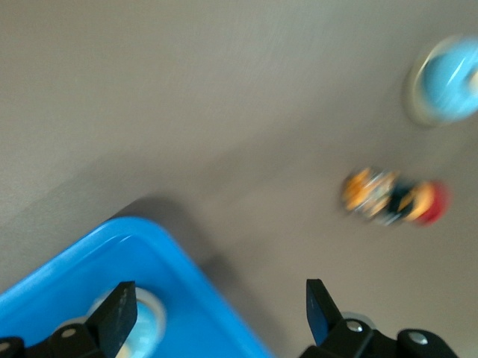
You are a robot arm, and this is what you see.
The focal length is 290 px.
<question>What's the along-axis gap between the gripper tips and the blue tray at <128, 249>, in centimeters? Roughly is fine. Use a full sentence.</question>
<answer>The axial distance from the jaws to the blue tray at <128, 249> is 9 cm.</answer>
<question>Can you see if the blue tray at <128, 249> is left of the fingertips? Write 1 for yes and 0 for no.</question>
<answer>1</answer>
